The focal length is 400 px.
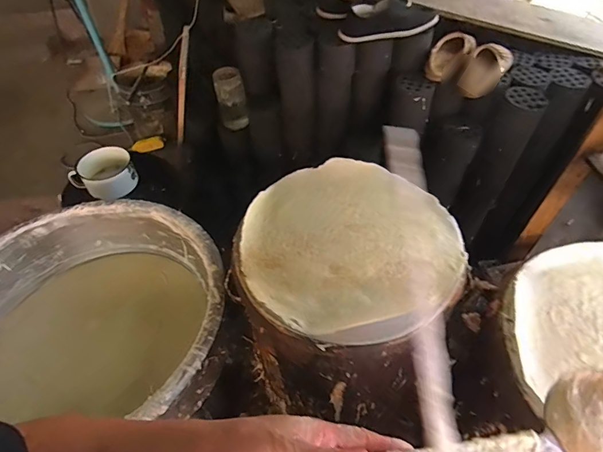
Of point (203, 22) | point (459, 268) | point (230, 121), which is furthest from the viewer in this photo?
point (203, 22)

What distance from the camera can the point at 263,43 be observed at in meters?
1.068

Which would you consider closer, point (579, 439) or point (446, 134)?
point (579, 439)

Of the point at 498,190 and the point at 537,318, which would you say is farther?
the point at 498,190

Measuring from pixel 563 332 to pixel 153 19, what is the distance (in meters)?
2.468

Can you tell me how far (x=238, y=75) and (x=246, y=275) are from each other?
0.704 metres

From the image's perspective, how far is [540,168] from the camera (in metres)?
1.196

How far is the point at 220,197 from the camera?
53.93 inches

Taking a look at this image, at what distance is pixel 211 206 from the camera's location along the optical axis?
1.380m

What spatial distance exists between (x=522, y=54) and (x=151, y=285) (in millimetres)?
1186

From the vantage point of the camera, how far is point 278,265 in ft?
2.131

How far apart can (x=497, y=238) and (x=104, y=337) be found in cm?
121.7

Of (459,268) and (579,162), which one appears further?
(579,162)

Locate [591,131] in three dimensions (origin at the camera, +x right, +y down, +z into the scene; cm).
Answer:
(74.2, -24.2, 102.8)

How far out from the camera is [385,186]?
2.470ft

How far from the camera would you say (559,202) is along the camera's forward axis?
1231mm

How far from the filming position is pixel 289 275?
638mm

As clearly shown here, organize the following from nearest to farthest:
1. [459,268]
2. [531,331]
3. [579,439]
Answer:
[579,439], [531,331], [459,268]

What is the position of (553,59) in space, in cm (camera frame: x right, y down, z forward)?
(69.3, -45.8, 110.4)

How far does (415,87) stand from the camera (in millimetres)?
1029

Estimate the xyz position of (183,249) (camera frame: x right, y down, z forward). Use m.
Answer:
(-0.283, 0.056, 0.964)

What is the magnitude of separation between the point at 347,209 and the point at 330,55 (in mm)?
527

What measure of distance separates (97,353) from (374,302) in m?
0.683
